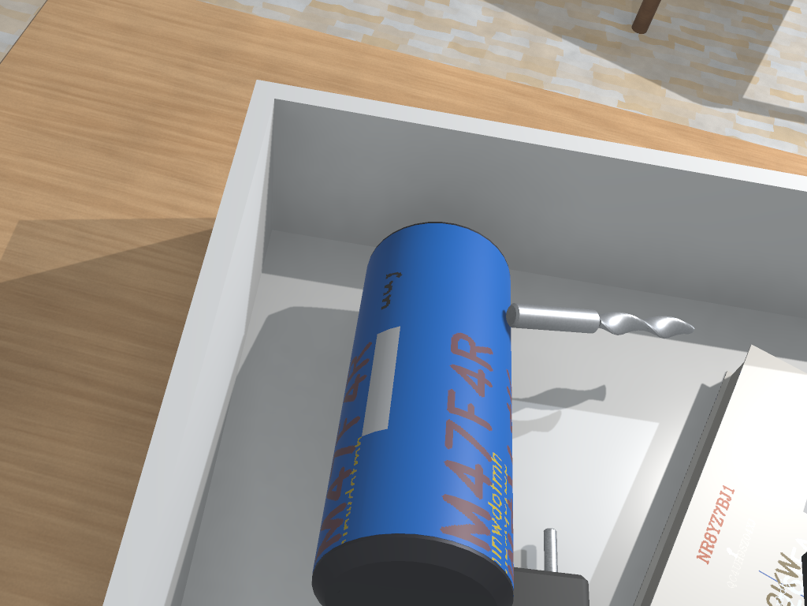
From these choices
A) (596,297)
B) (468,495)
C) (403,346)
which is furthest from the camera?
(596,297)

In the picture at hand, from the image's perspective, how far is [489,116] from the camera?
41.2 cm

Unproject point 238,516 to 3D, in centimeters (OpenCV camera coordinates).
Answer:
(-5.5, 7.1, 28.5)

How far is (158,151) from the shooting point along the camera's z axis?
0.371 metres

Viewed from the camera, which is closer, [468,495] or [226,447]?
[468,495]

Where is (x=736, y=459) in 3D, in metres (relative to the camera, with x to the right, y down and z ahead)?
(0.115, 0.054, 0.298)

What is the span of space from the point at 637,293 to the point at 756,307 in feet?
0.167

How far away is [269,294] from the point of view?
0.335 m

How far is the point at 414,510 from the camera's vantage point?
21.3cm

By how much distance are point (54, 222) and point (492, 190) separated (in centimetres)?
17.4

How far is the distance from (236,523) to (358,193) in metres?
0.129

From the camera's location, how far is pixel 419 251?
0.289 m

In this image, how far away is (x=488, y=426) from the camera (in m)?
0.242

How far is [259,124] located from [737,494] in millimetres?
203

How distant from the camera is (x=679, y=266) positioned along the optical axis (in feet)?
1.133

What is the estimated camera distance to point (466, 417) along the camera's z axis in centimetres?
23.9

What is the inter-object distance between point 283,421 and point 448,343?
8.0 centimetres

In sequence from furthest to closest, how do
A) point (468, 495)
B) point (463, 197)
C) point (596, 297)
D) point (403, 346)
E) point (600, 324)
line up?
point (596, 297) > point (463, 197) > point (600, 324) > point (403, 346) > point (468, 495)

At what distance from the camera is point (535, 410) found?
0.323 meters

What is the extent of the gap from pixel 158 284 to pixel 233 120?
9.4 cm

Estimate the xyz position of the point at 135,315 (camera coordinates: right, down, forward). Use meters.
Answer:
(-0.101, 0.005, 0.325)

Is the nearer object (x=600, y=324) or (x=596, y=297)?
(x=600, y=324)
